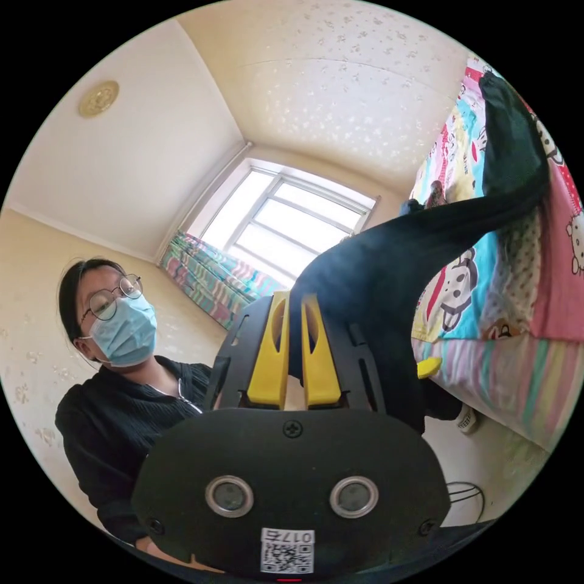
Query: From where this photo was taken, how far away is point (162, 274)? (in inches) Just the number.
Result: 81.9
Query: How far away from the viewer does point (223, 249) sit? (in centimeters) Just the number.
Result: 232.1
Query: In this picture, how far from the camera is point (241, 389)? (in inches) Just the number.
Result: 2.4
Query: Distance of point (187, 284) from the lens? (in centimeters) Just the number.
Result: 204.4
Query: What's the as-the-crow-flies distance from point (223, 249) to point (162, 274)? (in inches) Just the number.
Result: 39.8
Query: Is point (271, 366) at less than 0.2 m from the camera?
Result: yep
